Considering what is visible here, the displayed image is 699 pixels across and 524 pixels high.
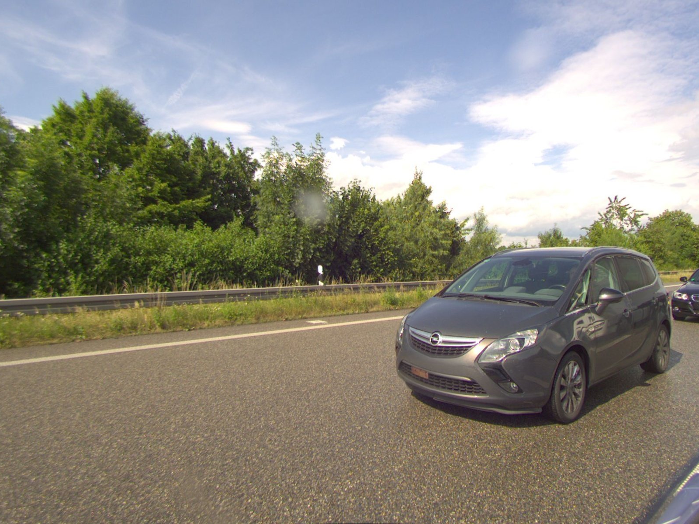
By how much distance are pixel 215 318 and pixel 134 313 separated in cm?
168

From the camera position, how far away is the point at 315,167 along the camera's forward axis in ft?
55.7

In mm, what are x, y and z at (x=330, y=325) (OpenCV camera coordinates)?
(-419, 1361, 9645)

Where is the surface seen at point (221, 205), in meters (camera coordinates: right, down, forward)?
(-6.04, -2.56, 20.72)

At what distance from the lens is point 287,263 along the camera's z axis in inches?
596

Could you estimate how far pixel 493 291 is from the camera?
16.3 feet

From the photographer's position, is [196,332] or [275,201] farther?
[275,201]

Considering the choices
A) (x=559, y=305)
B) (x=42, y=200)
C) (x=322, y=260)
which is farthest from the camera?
(x=322, y=260)

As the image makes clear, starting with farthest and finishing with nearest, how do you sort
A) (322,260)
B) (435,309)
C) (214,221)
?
(214,221) → (322,260) → (435,309)

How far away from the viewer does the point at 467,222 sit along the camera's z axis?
29.8 metres

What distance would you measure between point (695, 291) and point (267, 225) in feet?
42.6

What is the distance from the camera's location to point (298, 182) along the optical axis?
51.7 ft

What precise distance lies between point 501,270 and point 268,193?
10.9 meters

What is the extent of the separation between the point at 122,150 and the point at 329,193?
346 inches

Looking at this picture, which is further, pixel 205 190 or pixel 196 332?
pixel 205 190

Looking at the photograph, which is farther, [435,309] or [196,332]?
[196,332]

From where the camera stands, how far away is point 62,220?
39.4 feet

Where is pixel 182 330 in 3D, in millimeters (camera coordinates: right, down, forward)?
(-3465, 1379, 9146)

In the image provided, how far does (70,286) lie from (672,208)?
67245 millimetres

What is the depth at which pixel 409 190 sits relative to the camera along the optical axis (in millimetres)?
23305

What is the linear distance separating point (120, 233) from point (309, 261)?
19.3 ft

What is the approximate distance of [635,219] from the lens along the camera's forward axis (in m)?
48.4

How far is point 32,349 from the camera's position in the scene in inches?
290
